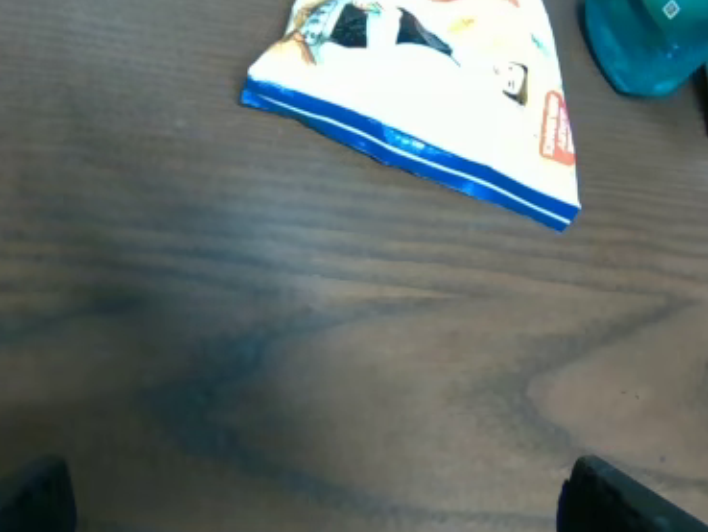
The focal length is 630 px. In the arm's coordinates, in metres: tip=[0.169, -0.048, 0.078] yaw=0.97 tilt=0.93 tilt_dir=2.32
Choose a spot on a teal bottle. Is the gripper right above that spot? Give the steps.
Teal bottle: pixel (655, 10)
Going straight down, the gripper lands at: (215, 524)
Gap right in the image ≈ 0.170 m
Gap up in the image ≈ 0.211 m
Image right, in the arm's axes = (cos(yaw), sin(yaw)) = (cos(0.97), sin(0.97)) = (0.565, 0.825)
Image up, in the arm's axes = (-sin(yaw), cos(yaw)) = (-0.825, 0.565)
Move = gap right × image right + gap up × image up = 0.170 × (0.565, 0.825) + 0.211 × (-0.825, 0.565) = (-0.078, 0.259) m
New position = tip + move = (0.169, -0.048) + (-0.078, 0.259) = (0.091, 0.211) m
Length of the move = √((-0.078)² + 0.259²) = 0.270 m
Lined up (within 0.02 m)? 0.270 ≥ 0.02, so no
